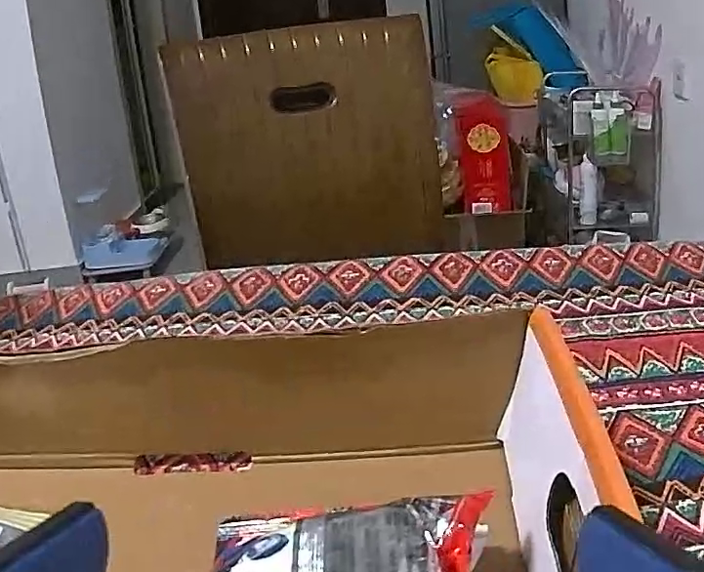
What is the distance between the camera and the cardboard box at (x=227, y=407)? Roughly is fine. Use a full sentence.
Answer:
The depth of the cardboard box at (x=227, y=407) is 0.3 m.
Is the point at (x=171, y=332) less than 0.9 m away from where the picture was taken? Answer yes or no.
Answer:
Yes
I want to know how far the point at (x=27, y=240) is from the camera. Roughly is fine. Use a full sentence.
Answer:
The point at (x=27, y=240) sits 2.7 m from the camera.
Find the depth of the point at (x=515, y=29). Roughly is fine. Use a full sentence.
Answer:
The point at (x=515, y=29) is at a depth of 2.4 m.
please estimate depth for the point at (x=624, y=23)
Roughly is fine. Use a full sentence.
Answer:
From the look of it, the point at (x=624, y=23) is 2.0 m from the camera.
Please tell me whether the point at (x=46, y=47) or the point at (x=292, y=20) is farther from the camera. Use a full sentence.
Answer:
Of the point at (x=46, y=47) and the point at (x=292, y=20), the more remote from the camera is the point at (x=292, y=20).
